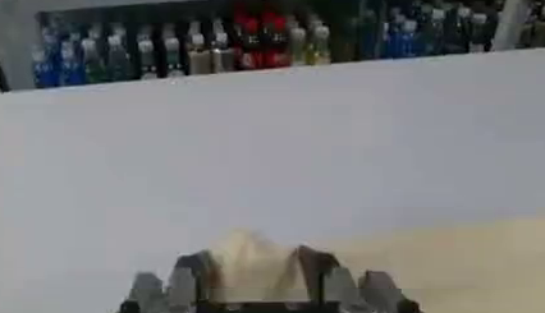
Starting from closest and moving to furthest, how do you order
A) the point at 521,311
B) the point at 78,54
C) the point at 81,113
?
the point at 521,311 < the point at 81,113 < the point at 78,54

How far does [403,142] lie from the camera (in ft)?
1.122

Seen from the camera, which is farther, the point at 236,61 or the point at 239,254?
the point at 236,61

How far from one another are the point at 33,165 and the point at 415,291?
0.895 ft

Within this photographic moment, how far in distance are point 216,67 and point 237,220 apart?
1007mm

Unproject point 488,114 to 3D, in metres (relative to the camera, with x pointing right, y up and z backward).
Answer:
(0.183, 0.036, -0.381)

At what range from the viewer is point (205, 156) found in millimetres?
318

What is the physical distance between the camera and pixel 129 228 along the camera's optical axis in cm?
25.1

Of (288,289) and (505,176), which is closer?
(288,289)

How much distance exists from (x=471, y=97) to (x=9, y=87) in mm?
1073

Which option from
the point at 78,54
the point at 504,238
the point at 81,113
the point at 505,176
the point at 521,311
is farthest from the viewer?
the point at 78,54

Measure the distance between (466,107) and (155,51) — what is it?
0.984m

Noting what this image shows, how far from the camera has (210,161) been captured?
312 millimetres

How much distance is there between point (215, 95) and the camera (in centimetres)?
40.5

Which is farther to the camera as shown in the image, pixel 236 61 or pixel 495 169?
pixel 236 61

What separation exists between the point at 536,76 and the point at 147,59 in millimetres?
965

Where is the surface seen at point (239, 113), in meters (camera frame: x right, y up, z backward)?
(-0.030, 0.038, -0.374)

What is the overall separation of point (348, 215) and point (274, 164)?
7.1 cm

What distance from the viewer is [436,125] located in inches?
14.31

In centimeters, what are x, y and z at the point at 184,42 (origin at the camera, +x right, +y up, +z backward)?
(-25.4, 32.7, -119.9)

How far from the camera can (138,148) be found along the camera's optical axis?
32.5 cm

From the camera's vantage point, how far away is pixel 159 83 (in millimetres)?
422

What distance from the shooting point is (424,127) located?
361mm
